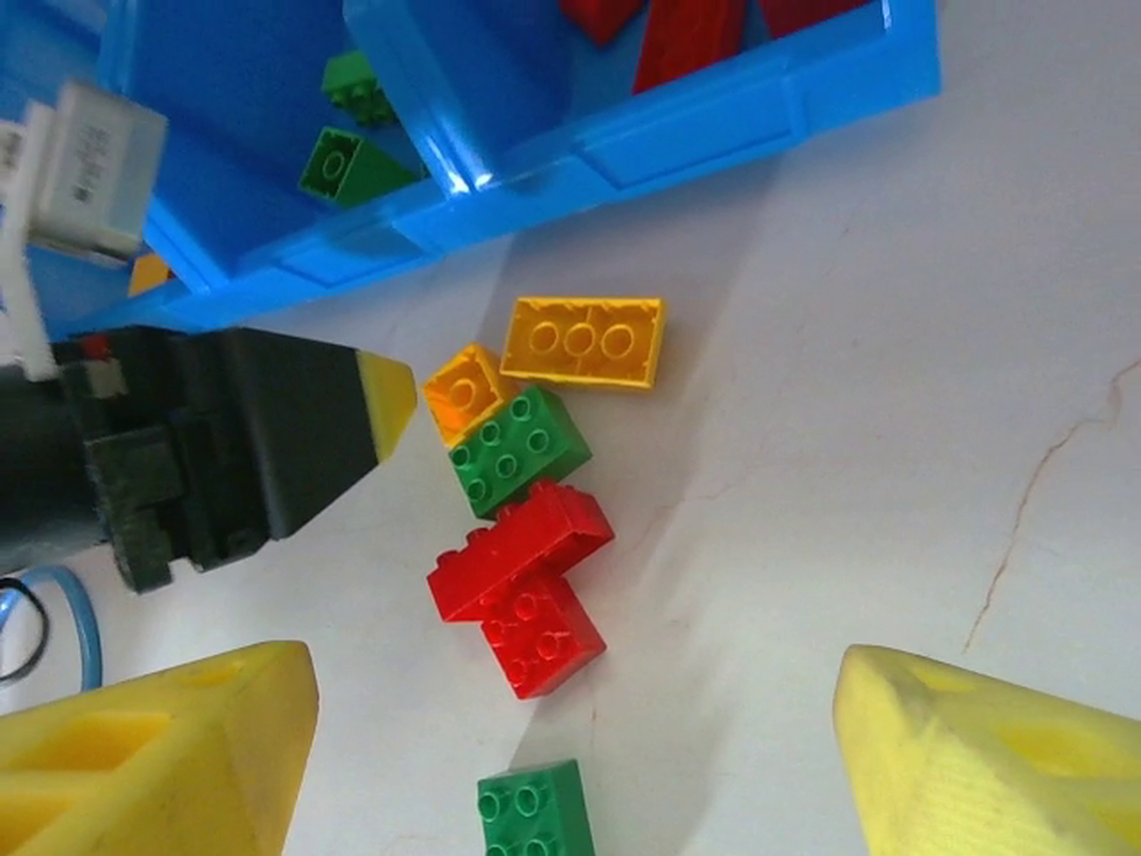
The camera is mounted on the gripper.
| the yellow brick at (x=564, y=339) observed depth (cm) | 26.5 |
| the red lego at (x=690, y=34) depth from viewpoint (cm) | 26.1 |
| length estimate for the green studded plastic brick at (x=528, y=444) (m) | 0.049 |
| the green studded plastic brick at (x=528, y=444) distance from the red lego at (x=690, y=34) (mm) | 165 |
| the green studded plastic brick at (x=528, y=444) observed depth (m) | 0.259 |
